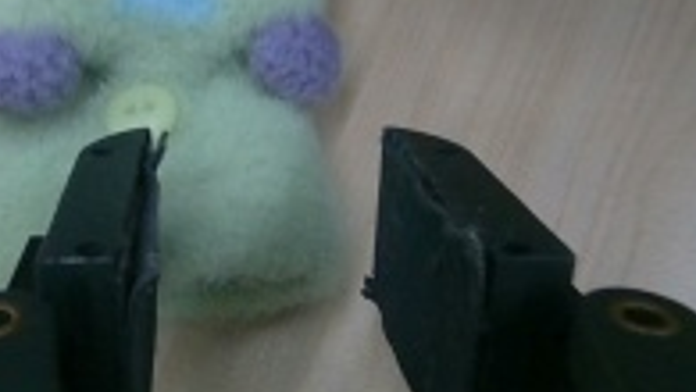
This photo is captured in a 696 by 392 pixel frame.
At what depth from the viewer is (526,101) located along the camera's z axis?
145mm

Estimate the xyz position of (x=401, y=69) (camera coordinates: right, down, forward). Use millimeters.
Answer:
(9, -23, 143)

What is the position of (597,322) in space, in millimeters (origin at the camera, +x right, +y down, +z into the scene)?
(21, 11, 73)

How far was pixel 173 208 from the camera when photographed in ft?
0.350

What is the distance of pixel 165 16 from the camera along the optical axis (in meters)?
0.118

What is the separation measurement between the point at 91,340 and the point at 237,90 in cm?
6.2

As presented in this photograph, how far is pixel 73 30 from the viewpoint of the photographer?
0.371ft

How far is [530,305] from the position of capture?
0.252 feet

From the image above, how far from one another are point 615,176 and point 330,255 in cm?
5.2

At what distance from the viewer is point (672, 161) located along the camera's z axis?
0.145 meters

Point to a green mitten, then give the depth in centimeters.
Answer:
(140,44), 11.7 centimeters

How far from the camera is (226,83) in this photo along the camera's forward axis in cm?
12.0

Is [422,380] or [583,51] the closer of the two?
[422,380]

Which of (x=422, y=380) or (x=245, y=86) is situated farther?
(x=245, y=86)

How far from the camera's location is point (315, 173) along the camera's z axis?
0.391ft

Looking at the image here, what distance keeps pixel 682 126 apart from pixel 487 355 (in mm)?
88

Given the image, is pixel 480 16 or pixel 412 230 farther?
pixel 480 16
